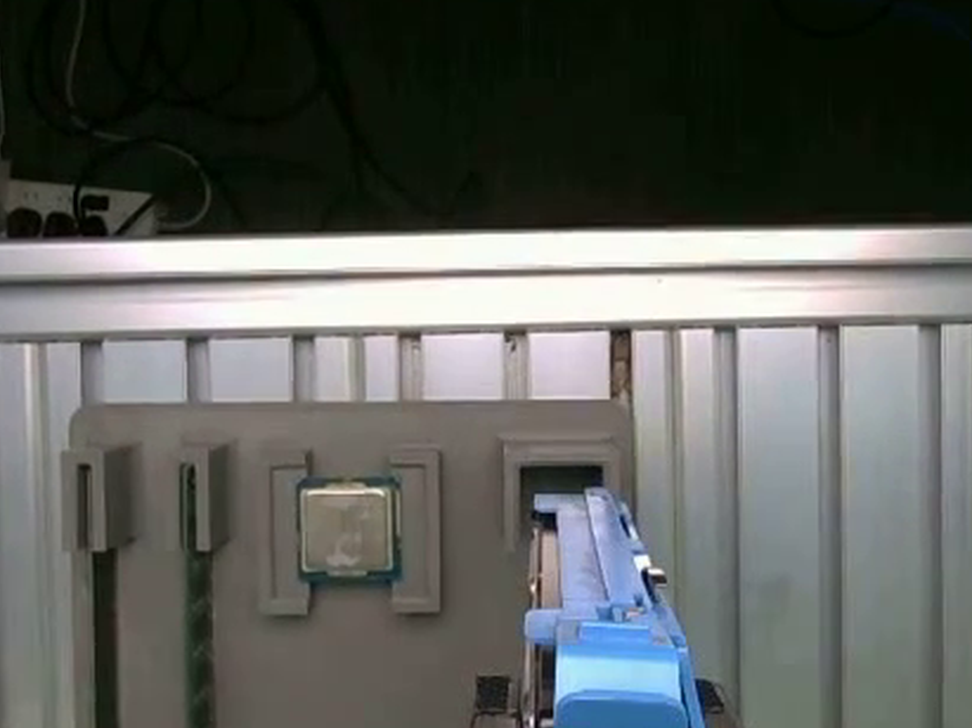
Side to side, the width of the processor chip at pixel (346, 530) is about 3.4 cm.
